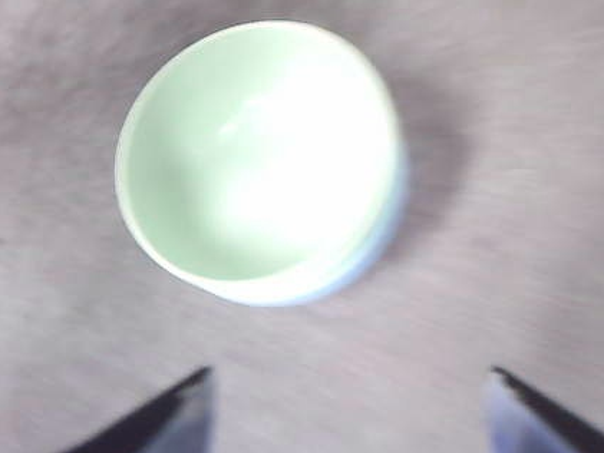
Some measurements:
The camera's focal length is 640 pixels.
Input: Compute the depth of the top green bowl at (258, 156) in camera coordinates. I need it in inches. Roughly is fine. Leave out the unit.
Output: 15
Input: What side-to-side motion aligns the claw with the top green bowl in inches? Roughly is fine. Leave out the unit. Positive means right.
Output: -2
